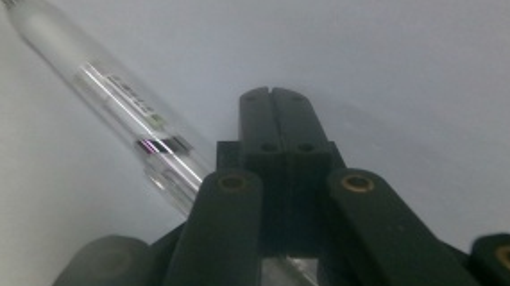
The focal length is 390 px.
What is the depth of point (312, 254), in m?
0.08
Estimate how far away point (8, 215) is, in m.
0.11
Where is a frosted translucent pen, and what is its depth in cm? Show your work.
Pixel: (81, 61)
Opposite edges: (90, 104), (122, 75)
Span in the image = √((122 - 90)² + (104 - 75)²) = 43 px
Actual span ≈ 1.4 cm
Depth = focal length · actual span / span in the image = 390 · 1.4 / 43 = 12.7 cm
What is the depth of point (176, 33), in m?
0.13
